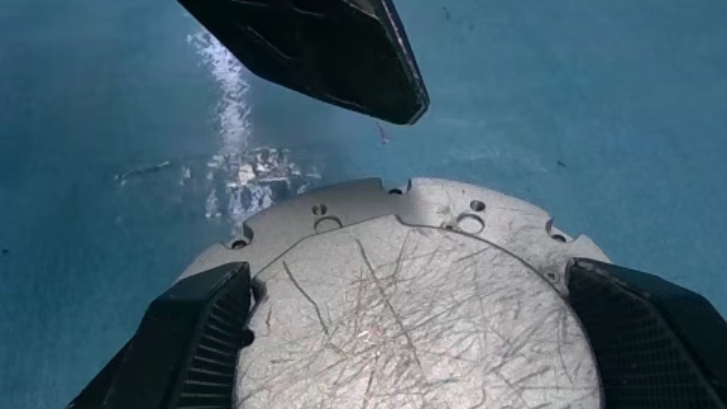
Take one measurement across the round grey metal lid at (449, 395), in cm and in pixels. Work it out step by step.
Actual span ~ 5.1 cm
Endpoints: (236, 390), (599, 400)
Apparent span = sqrt((599 - 236)**2 + (400 - 390)**2) = 363 px
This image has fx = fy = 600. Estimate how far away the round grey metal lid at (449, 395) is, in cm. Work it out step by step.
Distance = focal length * actual span / apparent span = 600 * 5.1 / 363 = 8.4 cm
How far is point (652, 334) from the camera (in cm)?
7.6
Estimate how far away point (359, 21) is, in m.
0.096
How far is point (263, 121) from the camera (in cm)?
21.3
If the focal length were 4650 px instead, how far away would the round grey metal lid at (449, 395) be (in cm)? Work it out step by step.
Distance = focal length * actual span / apparent span = 4650 * 5.1 / 363 = 65.3 cm
